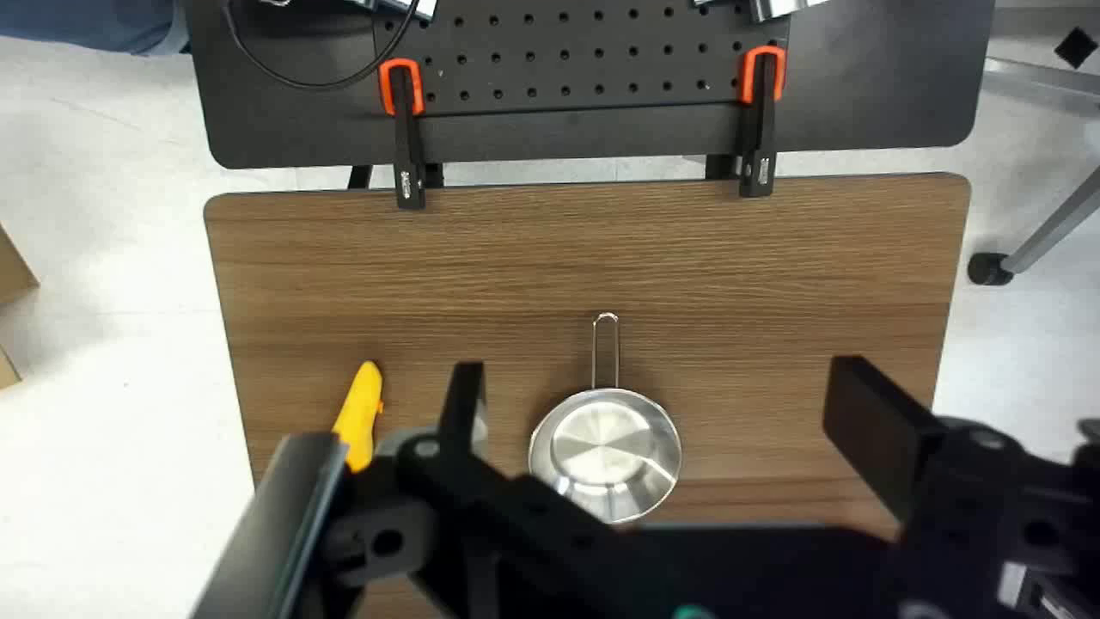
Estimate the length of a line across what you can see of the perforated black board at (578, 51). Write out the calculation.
Physical size ~ 26.9 cm
Edge pixels: (415, 59), (783, 43)
Apparent size = sqrt((783 - 415)**2 + (59 - 43)**2) = 368 px
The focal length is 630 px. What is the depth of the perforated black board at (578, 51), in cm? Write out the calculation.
Depth = focal length * physical size / apparent size = 630 * 26.9 / 368 = 46.1 cm
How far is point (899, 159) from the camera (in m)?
1.072
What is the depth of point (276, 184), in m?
1.156
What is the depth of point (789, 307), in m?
0.537
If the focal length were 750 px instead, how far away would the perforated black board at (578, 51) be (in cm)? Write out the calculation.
Depth = focal length * physical size / apparent size = 750 * 26.9 / 368 = 54.8 cm
